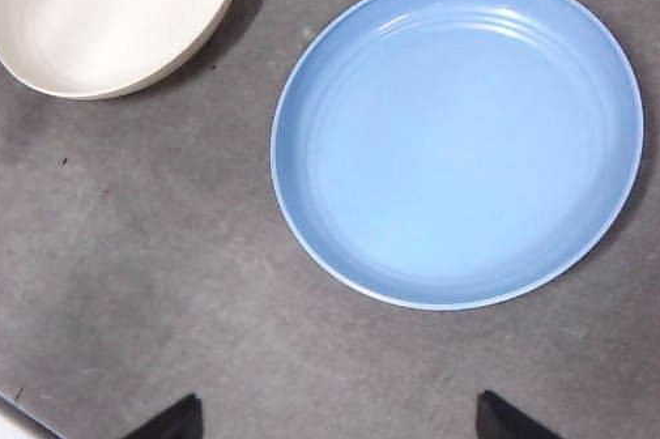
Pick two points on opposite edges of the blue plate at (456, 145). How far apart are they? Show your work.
True size ≈ 19.9 cm
Edges: (288, 224), (624, 56)
Apparent size = √((624 - 288)² + (224 - 56)²) = 376 px
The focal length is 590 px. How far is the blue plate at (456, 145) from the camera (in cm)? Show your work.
Depth = focal length × true size / apparent size = 590 × 19.9 / 376 = 31.2 cm
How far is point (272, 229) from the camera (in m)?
0.361
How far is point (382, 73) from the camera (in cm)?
36.0
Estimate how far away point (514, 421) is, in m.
0.106
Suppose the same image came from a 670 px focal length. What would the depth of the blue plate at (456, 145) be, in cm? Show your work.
Depth = focal length × true size / apparent size = 670 × 19.9 / 376 = 35.5 cm
